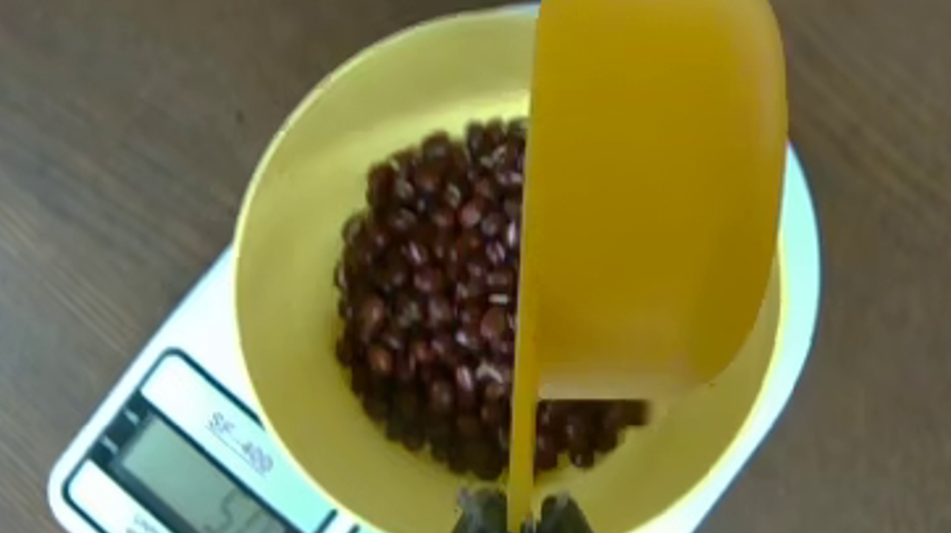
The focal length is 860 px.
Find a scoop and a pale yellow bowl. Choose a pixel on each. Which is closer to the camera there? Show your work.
Scoop: pixel (655, 161), depth ≈ 10.0 cm
Pale yellow bowl: pixel (440, 77), depth ≈ 20.8 cm
Depths: 10.0 < 20.8
Answer: scoop
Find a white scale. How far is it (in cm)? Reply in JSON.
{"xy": [187, 502], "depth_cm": 24.0}
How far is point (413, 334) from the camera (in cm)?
21.5
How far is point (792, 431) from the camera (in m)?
0.259
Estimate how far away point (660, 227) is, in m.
0.101
